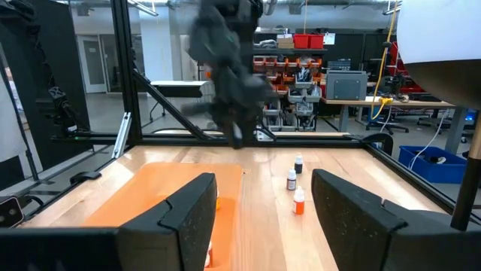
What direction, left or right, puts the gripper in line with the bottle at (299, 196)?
Going by the photo, right.

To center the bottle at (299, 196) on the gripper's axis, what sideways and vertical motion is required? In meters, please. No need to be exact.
The sideways and vertical offset from the gripper's axis to the bottle at (299, 196) is 0.09 m to the right and 0.19 m down.

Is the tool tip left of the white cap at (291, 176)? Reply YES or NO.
YES

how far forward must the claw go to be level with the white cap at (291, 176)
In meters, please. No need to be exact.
Estimated 0.35 m.

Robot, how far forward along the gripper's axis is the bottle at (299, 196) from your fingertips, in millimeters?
268 mm along the approach axis.

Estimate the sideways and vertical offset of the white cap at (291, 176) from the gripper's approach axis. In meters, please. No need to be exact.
You'd move 0.09 m to the right and 0.20 m down.

